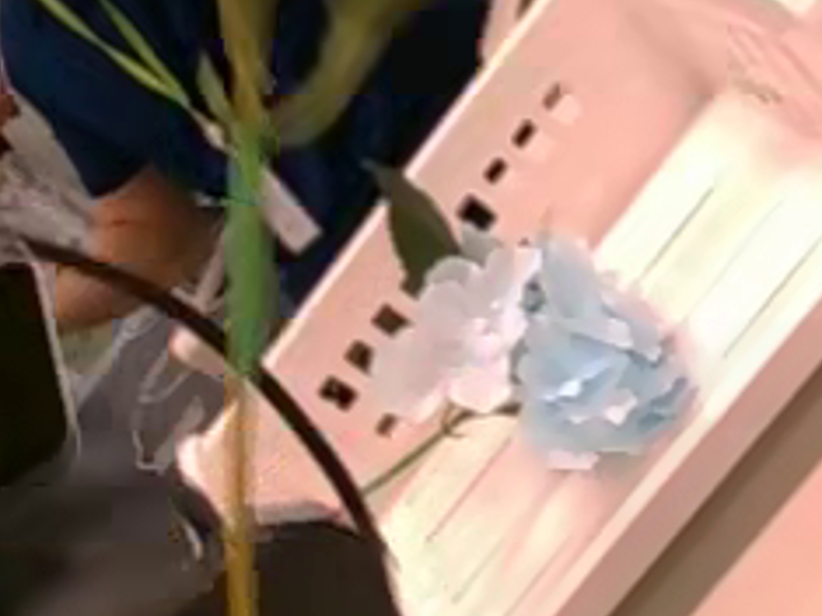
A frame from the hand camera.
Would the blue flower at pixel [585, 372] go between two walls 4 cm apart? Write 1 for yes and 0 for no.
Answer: 0
